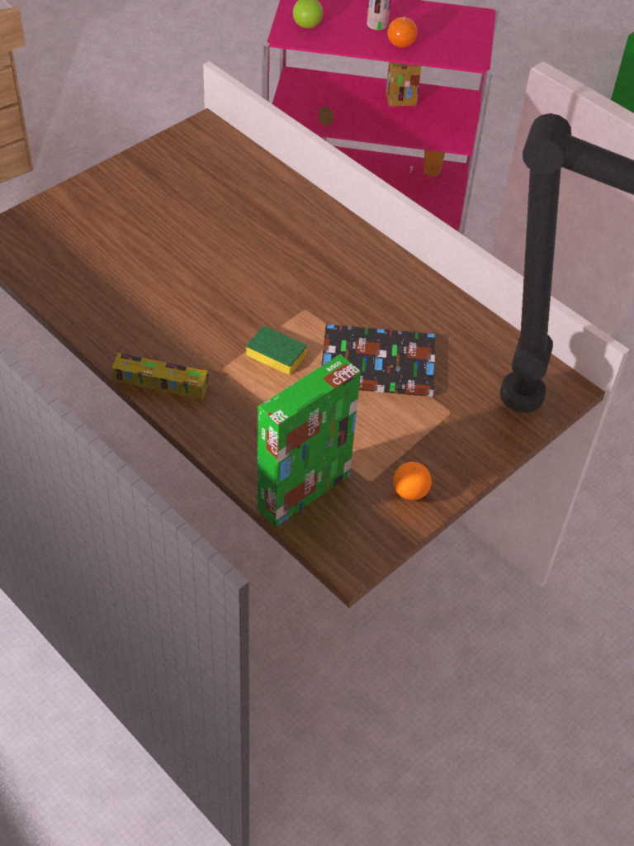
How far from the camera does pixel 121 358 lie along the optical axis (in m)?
2.488

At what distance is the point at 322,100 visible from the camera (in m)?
3.204

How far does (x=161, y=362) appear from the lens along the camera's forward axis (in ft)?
8.159

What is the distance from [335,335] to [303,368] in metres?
0.109

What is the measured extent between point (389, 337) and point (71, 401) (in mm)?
1244

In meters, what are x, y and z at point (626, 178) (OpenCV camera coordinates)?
(0.526, -0.415, 2.036)

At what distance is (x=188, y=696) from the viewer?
90.24 inches

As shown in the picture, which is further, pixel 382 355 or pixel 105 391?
pixel 105 391

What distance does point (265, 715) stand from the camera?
287.3 cm

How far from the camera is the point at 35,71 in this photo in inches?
176.66

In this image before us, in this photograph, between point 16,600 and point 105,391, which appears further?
point 105,391

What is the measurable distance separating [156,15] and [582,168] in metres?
3.168

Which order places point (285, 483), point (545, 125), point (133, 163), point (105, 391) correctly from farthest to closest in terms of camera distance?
1. point (105, 391)
2. point (133, 163)
3. point (285, 483)
4. point (545, 125)

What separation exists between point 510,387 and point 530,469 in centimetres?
45.7

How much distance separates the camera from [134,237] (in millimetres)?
2786

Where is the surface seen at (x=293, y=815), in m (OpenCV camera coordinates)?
(-0.053, 0.892, 2.719)

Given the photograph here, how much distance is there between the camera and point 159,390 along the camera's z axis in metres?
2.489
